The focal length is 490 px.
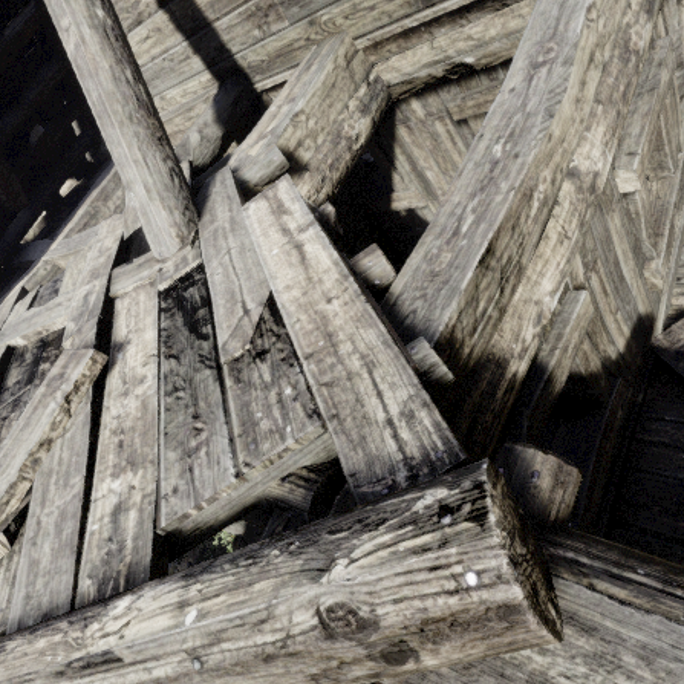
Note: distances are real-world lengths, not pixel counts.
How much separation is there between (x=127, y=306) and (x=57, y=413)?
3.45 ft

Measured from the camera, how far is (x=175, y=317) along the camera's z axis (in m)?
3.08

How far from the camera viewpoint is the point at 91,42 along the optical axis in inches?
152

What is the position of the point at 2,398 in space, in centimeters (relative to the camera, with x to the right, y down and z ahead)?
(-255, 45, 373)

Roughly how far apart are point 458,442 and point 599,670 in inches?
27.0

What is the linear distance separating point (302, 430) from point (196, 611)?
71 centimetres

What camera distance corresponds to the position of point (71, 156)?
8319 mm

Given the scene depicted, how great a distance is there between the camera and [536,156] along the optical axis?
259cm

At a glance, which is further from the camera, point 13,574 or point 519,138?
point 519,138

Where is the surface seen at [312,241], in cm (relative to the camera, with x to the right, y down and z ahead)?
(-15, -51, 262)

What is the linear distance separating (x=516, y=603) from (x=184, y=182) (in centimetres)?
374

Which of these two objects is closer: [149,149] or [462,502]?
[462,502]

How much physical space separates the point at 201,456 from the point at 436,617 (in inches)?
52.1

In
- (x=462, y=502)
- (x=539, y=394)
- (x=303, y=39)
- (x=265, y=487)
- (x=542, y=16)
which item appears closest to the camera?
(x=462, y=502)

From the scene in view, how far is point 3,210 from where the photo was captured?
757 centimetres

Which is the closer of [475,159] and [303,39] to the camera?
[475,159]

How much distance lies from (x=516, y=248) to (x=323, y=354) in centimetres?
119

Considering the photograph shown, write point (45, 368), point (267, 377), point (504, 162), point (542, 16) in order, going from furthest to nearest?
point (45, 368) → point (542, 16) → point (504, 162) → point (267, 377)

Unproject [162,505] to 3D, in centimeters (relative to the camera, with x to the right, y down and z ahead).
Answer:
(-73, 68, 197)

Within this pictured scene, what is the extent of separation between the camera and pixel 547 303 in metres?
2.63

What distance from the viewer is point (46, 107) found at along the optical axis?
7.49 metres

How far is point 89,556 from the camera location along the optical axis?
1960 millimetres

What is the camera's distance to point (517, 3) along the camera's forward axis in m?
4.33
